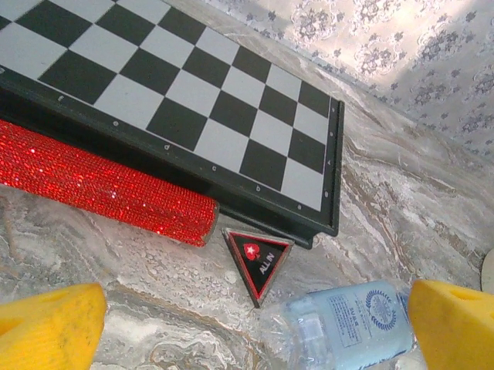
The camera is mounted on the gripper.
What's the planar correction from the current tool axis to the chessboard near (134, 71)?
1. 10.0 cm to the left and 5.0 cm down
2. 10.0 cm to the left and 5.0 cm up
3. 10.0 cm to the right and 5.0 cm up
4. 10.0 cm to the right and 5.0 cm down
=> 2. 10.0 cm to the left and 5.0 cm up
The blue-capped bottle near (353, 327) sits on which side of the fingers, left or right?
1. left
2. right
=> 2. right
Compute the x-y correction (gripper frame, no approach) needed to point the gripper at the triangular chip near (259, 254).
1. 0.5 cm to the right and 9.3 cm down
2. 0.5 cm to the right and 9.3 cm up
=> 1. 0.5 cm to the right and 9.3 cm down
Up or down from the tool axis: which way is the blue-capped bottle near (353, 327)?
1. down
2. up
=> 1. down
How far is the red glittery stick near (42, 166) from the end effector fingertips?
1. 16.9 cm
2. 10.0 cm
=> 1. 16.9 cm
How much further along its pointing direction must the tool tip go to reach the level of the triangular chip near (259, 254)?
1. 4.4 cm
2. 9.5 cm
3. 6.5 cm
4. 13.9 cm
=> 4. 13.9 cm
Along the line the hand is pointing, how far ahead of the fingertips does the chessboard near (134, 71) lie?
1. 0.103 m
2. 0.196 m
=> 2. 0.196 m
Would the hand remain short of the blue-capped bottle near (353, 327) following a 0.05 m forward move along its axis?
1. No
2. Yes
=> 2. Yes
